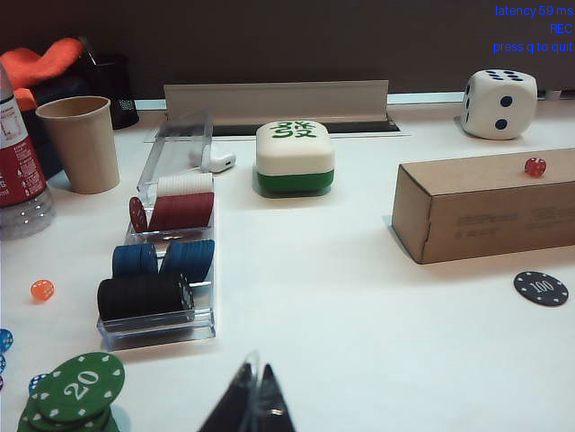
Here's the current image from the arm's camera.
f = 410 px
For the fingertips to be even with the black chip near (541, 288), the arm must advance 19.4 centimetres.
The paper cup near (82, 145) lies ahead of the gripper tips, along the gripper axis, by 35.0 centimetres.
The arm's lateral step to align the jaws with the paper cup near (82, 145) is 22.0 centimetres left.
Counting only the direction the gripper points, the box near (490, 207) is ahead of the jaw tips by 23.4 centimetres.
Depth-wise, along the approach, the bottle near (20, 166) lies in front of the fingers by 27.8 centimetres.
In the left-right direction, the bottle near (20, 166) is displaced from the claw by 24.1 centimetres left.
